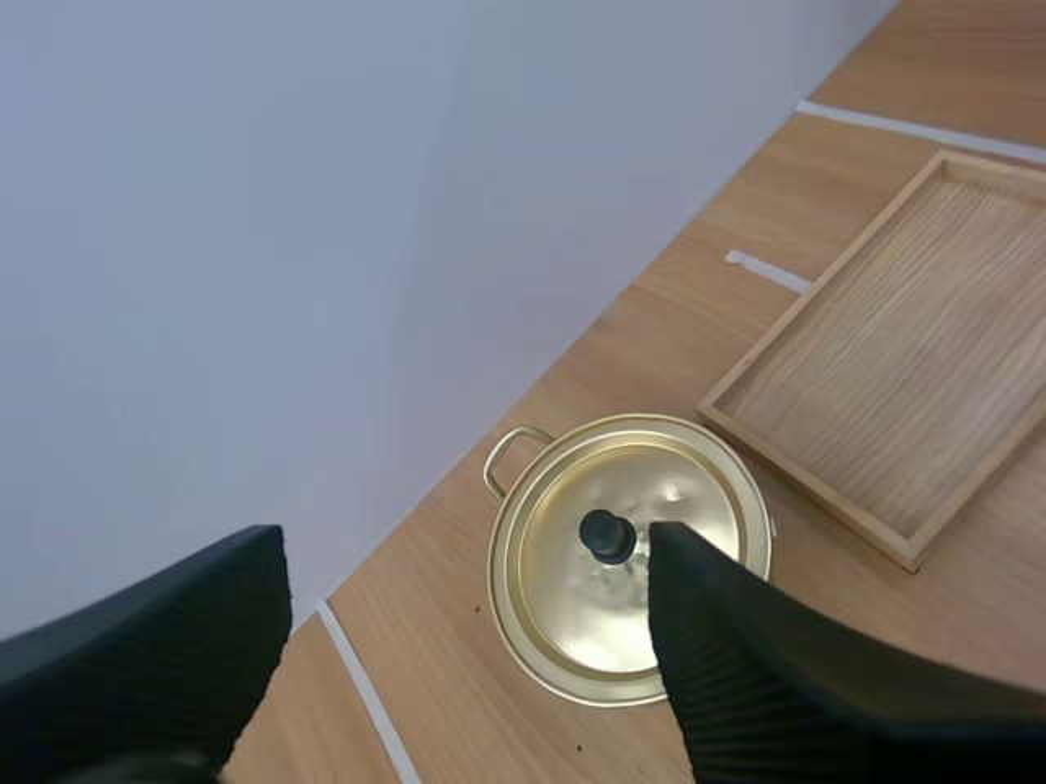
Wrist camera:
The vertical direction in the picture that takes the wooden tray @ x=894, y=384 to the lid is down.
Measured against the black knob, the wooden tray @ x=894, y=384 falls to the right in the image.
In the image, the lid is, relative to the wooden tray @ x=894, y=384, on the left.
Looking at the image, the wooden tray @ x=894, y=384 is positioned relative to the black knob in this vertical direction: up.
